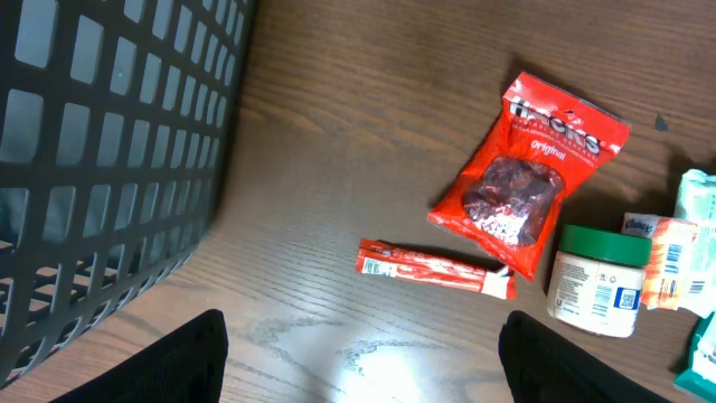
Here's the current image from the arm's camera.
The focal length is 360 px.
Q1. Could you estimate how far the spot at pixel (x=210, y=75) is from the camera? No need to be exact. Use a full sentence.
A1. The spot at pixel (x=210, y=75) lies at roughly 272 mm from the camera.

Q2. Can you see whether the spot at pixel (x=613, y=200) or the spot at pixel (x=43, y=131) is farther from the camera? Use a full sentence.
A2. Of the spot at pixel (x=613, y=200) and the spot at pixel (x=43, y=131), the more remote from the camera is the spot at pixel (x=613, y=200).

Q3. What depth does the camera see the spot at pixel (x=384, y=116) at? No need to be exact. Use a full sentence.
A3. The estimated depth of the spot at pixel (x=384, y=116) from the camera is 354 mm.

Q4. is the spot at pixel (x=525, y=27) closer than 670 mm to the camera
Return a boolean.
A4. True

